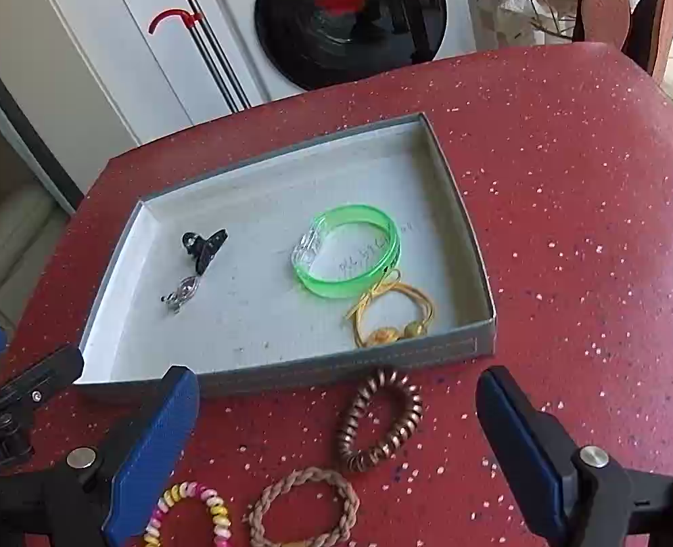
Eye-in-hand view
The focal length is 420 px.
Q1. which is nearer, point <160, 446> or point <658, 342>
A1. point <160, 446>

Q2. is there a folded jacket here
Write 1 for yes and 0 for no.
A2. 0

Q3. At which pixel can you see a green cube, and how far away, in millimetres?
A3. not in view

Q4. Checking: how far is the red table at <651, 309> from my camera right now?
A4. about 197 millimeters

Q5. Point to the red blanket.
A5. can't see any red blanket

